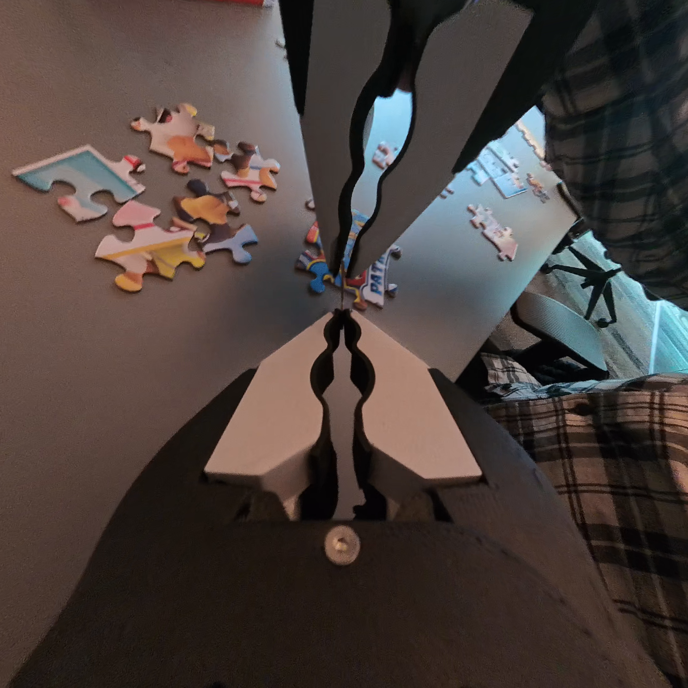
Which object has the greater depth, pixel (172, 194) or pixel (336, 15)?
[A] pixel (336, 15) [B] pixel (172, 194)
[B] pixel (172, 194)
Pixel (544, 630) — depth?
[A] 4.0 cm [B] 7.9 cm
[A] 4.0 cm
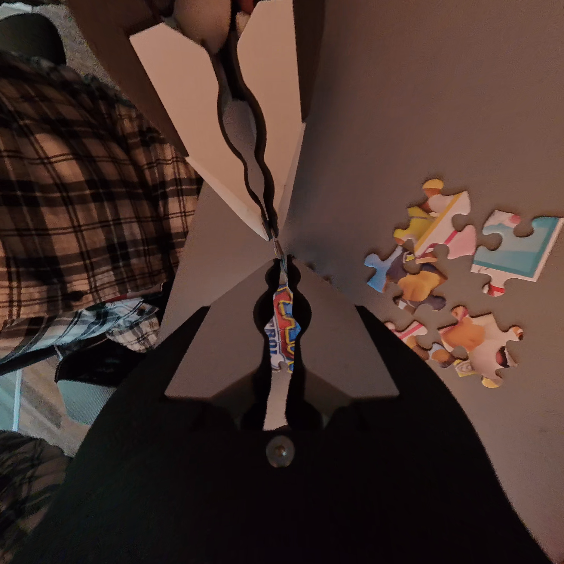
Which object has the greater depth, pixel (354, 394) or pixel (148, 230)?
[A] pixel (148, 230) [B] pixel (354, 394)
[A] pixel (148, 230)
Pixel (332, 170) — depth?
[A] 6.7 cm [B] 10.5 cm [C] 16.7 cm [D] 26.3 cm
[C] 16.7 cm
